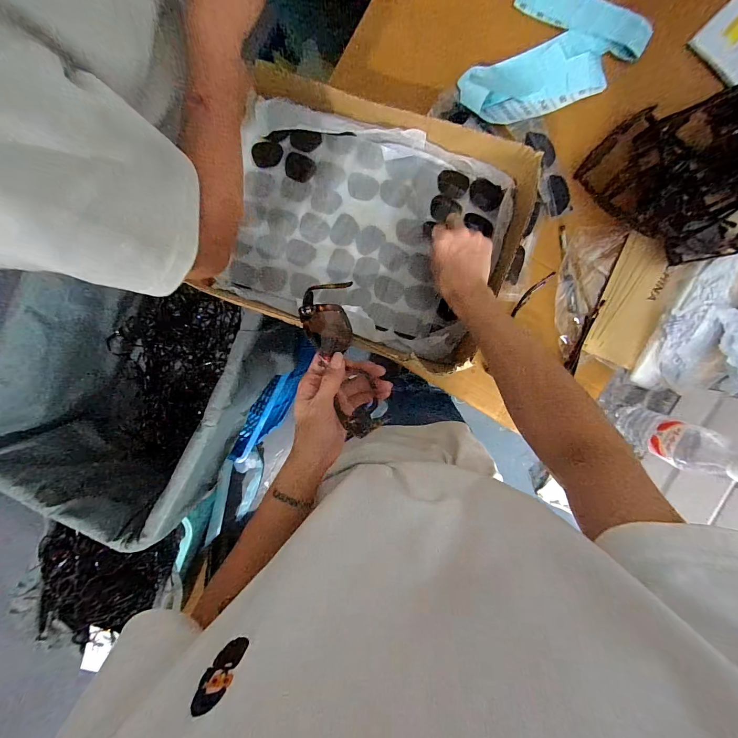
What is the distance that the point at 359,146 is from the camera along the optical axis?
0.525m

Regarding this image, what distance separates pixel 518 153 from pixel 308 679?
23.31 inches

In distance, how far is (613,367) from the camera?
57.5cm

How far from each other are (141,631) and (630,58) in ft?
3.175

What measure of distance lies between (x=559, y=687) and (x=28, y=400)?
1.053m

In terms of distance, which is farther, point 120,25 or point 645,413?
point 645,413

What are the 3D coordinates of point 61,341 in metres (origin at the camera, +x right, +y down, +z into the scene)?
(-0.723, -0.063, 0.784)

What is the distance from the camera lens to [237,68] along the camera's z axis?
360mm

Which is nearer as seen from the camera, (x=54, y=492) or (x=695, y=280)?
(x=695, y=280)

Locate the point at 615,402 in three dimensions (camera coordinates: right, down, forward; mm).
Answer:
(440, 59, 596)

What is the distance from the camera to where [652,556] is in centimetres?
21.7

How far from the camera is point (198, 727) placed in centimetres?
18.9

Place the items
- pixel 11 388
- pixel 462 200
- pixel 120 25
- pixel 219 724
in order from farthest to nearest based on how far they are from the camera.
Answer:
pixel 11 388 > pixel 462 200 > pixel 120 25 > pixel 219 724

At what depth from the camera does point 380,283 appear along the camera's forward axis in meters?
0.551

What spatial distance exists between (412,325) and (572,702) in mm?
462

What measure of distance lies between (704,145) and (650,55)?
0.614ft

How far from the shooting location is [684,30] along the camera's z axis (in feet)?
1.718

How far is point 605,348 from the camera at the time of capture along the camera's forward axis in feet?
1.870

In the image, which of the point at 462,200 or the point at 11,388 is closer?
the point at 462,200

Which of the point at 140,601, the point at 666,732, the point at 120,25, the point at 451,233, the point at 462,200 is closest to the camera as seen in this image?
the point at 666,732

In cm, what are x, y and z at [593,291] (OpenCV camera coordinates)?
(37.9, -13.2, 56.4)

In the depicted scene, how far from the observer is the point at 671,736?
147mm

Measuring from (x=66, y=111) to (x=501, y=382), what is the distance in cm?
44.2
